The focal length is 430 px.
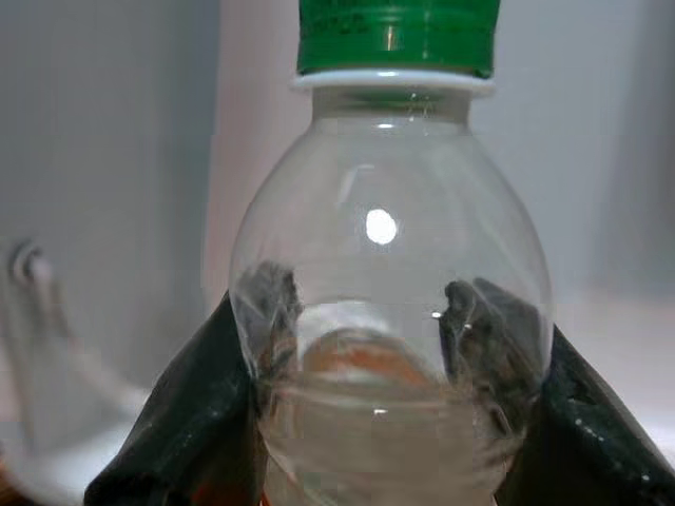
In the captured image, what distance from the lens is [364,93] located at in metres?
0.07

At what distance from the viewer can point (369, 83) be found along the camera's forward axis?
0.211ft

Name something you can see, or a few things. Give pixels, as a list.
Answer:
- clear bottle (390, 265)

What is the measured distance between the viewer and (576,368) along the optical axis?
62mm

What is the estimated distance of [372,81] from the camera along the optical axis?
0.06 m

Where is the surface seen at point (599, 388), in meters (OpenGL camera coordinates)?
(0.038, -0.021, -0.063)

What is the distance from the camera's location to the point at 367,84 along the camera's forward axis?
0.213 ft

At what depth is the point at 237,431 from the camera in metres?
0.06

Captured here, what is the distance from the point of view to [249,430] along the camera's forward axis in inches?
2.50

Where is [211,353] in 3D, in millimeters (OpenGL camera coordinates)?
(-20, -16, -66)

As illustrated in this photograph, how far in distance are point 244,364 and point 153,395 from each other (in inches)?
0.53

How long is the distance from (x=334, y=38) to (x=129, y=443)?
2.33 inches

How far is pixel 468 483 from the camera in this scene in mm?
63
